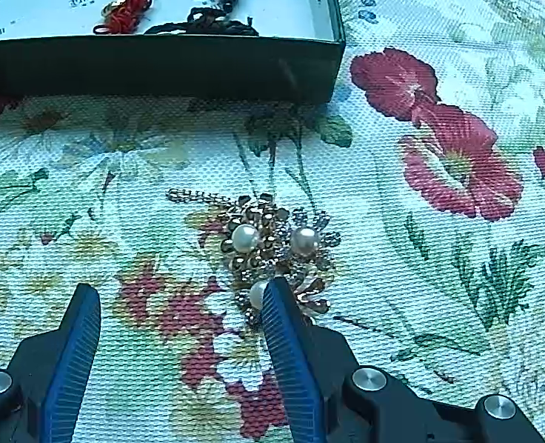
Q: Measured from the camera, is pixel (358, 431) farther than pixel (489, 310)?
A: No
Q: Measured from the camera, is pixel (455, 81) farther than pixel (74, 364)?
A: Yes
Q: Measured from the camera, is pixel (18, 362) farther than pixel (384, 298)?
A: No
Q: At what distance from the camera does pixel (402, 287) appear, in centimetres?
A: 16.0
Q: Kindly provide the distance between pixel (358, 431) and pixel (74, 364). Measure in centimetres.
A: 5.8
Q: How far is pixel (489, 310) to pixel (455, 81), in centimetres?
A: 11.9
